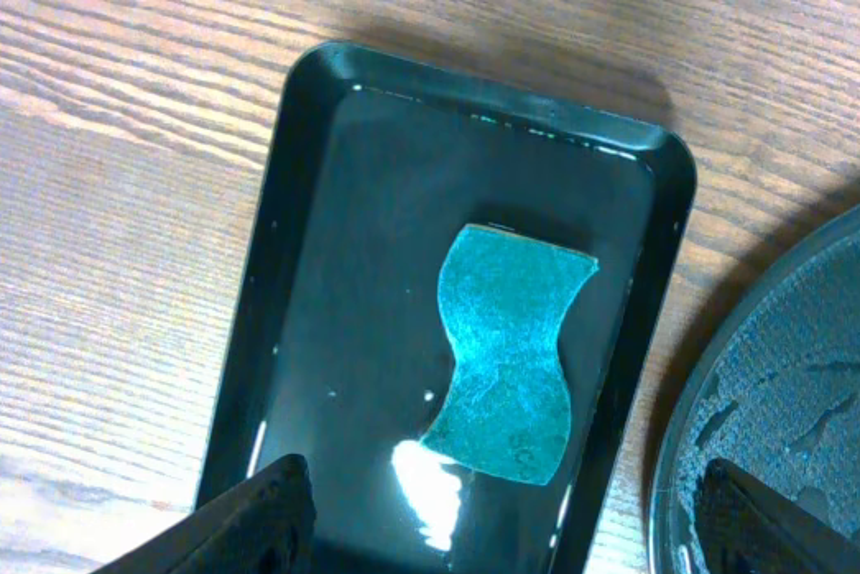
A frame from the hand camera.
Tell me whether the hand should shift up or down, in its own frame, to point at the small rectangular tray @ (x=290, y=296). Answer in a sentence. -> To aim directly at the small rectangular tray @ (x=290, y=296), the end effector must shift, in its own frame, down.
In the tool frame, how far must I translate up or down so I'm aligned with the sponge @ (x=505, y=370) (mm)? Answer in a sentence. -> The up/down move of the end effector in its own frame that lines it up with the sponge @ (x=505, y=370) is 73 mm down.
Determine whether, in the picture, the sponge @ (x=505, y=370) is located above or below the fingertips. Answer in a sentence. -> The sponge @ (x=505, y=370) appears above the fingertips in the picture.
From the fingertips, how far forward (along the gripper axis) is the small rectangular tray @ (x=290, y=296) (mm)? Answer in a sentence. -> Along the gripper's pointing direction, the small rectangular tray @ (x=290, y=296) lies ahead of the fingertips by 181 mm.
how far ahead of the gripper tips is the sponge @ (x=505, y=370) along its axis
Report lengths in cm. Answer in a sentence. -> Projected onto the approach axis, the distance from the fingertips to the sponge @ (x=505, y=370) comes to 14.5 cm.
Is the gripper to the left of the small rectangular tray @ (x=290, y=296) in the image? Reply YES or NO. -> NO
